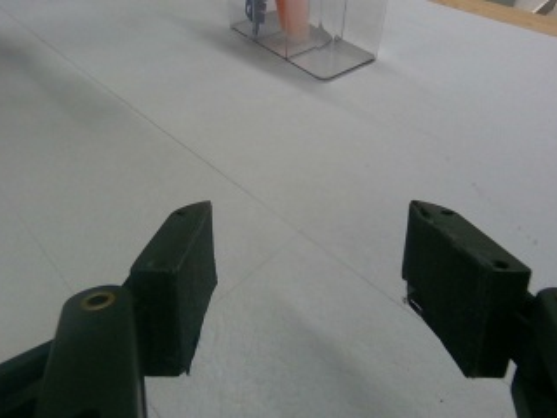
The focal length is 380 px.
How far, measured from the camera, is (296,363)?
140 millimetres

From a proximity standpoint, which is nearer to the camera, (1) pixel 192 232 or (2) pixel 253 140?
(1) pixel 192 232

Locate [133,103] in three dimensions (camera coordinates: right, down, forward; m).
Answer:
(-0.099, -0.072, 0.257)

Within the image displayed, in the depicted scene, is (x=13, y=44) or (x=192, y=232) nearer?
(x=192, y=232)

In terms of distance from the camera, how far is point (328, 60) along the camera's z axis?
26.4 cm

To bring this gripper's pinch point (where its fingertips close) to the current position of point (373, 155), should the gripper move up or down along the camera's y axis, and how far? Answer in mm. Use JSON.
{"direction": "up", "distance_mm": 39}

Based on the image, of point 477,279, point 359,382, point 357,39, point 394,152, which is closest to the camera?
point 477,279

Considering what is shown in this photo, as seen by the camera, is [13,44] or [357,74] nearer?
[357,74]

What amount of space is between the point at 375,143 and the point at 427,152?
1.18 inches

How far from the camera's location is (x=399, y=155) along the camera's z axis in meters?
0.216

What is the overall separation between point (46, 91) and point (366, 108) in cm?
22.8

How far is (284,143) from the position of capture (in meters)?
0.225

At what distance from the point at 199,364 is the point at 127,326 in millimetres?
88

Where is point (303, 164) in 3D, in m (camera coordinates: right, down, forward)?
(0.014, -0.025, 0.212)

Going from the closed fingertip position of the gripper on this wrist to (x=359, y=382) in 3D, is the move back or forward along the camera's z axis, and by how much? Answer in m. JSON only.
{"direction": "forward", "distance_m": 0.023}

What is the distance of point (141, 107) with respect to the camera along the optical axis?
0.832ft

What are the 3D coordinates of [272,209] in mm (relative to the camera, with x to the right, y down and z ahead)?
(-3, 0, 190)

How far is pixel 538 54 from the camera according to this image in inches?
11.52

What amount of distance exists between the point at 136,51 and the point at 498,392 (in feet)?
1.066

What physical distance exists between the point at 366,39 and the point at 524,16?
0.236m

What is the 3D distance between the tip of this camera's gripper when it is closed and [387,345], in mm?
63

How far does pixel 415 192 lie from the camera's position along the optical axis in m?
0.197

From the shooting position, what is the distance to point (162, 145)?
0.226 m

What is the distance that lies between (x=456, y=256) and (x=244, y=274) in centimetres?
10.4

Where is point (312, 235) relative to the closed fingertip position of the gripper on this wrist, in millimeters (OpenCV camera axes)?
(8, 4, 67)

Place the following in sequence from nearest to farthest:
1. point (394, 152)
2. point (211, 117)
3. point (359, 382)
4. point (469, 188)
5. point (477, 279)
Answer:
point (477, 279), point (359, 382), point (469, 188), point (394, 152), point (211, 117)

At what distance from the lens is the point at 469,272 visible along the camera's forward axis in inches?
2.92
